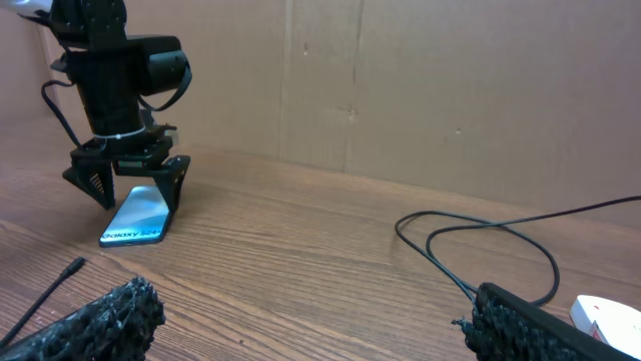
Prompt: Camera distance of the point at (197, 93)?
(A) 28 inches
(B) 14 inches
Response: (A) 28 inches

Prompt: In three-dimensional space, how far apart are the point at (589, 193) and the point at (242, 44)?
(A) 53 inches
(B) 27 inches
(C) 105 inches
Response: (B) 27 inches

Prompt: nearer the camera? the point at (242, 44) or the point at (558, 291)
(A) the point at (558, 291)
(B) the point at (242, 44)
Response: (A) the point at (558, 291)

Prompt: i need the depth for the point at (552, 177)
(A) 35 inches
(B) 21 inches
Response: (B) 21 inches

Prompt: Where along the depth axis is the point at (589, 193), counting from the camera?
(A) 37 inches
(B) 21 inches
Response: (B) 21 inches

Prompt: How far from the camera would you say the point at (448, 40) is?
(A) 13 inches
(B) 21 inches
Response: (B) 21 inches

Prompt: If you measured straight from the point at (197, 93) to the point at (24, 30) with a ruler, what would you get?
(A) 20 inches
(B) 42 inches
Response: (A) 20 inches

